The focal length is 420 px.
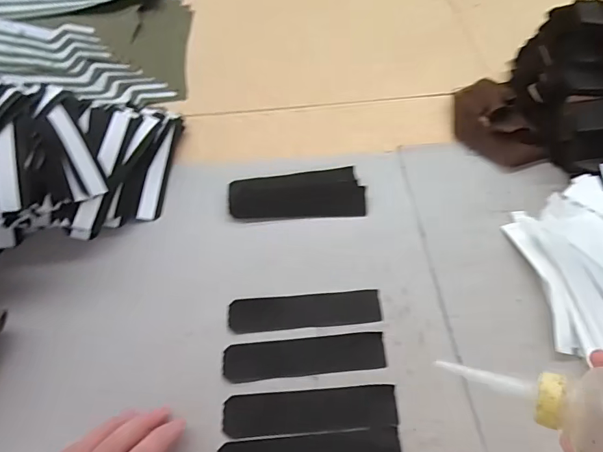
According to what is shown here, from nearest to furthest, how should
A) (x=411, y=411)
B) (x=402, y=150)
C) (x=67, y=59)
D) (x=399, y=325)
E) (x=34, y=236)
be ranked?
(x=411, y=411)
(x=399, y=325)
(x=34, y=236)
(x=402, y=150)
(x=67, y=59)

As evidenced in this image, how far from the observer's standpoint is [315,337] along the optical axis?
370 millimetres

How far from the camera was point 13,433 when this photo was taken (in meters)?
0.34

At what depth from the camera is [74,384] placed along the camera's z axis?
0.36 m

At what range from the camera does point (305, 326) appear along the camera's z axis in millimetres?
378

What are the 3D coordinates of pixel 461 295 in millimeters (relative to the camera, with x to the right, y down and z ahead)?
(152, 66, 390)

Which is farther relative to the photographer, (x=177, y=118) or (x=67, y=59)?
(x=67, y=59)

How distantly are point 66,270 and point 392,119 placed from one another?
402 millimetres

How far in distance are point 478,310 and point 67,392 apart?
1.201 feet

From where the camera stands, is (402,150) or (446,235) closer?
(446,235)

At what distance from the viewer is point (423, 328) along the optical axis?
14.73 inches

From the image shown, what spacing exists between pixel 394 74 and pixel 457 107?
10.6 centimetres

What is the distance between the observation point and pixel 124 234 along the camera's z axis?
1.428 ft

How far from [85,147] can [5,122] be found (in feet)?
0.22

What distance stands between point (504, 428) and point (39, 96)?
52.1 cm

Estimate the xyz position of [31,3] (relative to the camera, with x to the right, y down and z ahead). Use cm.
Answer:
(-42.6, -35.2, 67.4)

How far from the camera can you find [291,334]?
1.224 ft

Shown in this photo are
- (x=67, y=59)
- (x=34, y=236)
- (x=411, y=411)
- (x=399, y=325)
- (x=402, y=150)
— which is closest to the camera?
(x=411, y=411)

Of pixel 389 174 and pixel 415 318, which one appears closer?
pixel 415 318

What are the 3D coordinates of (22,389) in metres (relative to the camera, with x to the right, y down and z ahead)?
(-0.233, 0.137, 0.357)

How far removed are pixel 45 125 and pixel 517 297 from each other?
48.0 cm

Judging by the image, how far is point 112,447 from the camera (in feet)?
0.98

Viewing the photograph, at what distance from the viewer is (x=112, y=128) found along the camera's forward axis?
17.79 inches
